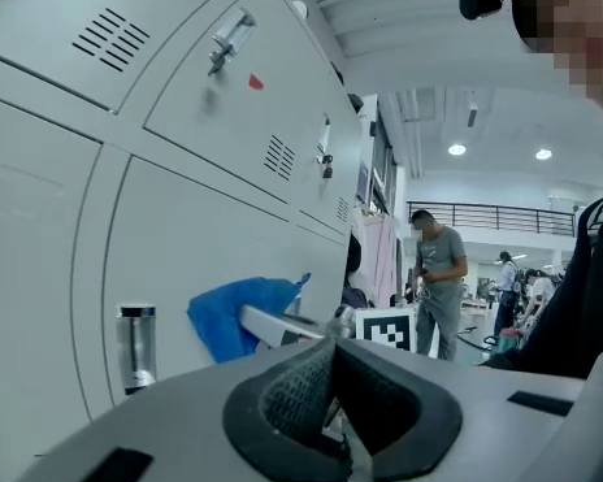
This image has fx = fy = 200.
Comparing the spot at pixel (185, 352) and the spot at pixel (282, 135), the more distant object is the spot at pixel (282, 135).
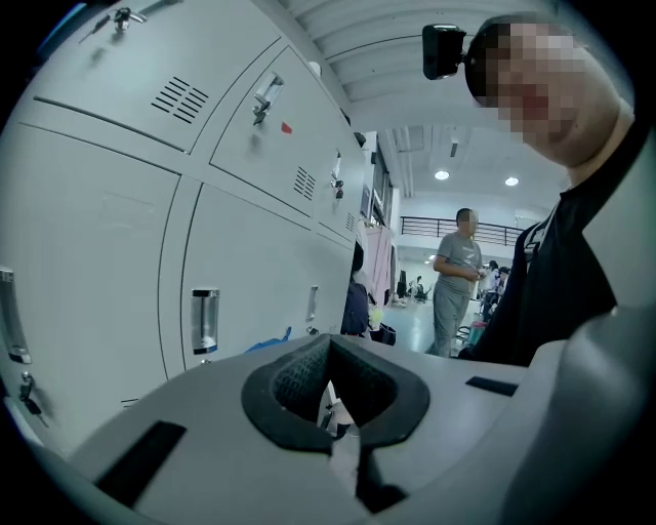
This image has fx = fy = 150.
Comparing the spot at pixel (256, 169) and the spot at pixel (333, 177), the more distant object is the spot at pixel (333, 177).
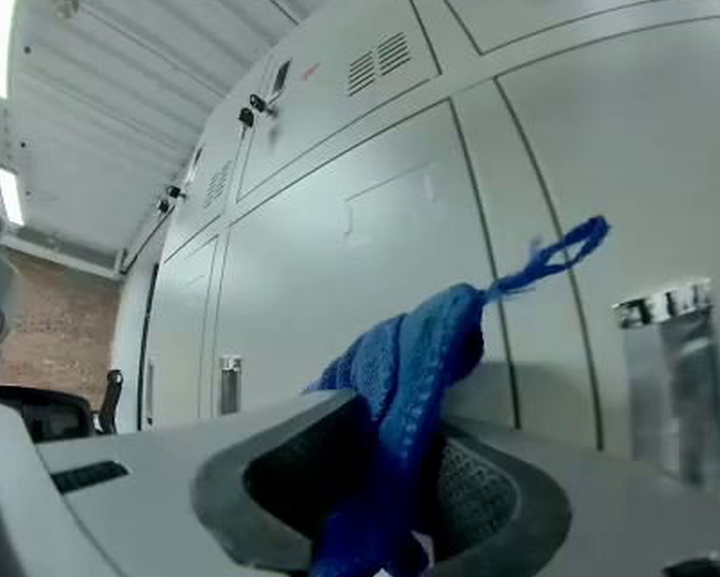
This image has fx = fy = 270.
Comparing the spot at pixel (222, 372) and the spot at pixel (490, 127), the more distant object is the spot at pixel (222, 372).
